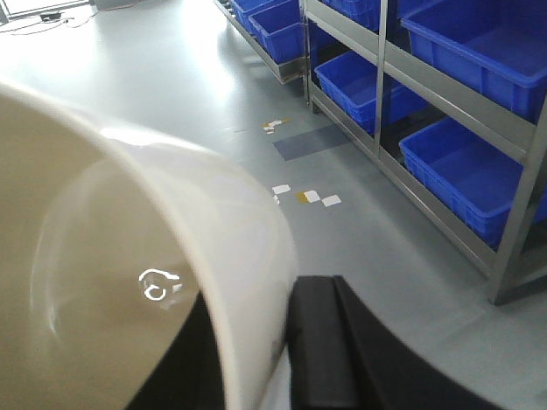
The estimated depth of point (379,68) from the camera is 1.48 m.
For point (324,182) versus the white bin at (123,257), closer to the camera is the white bin at (123,257).
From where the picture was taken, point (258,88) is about 2.71 m away.
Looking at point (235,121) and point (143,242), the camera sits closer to point (143,242).
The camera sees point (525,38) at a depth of 1.13 m.
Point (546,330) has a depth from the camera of 1.17 m.
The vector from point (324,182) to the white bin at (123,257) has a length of 1.74 m.
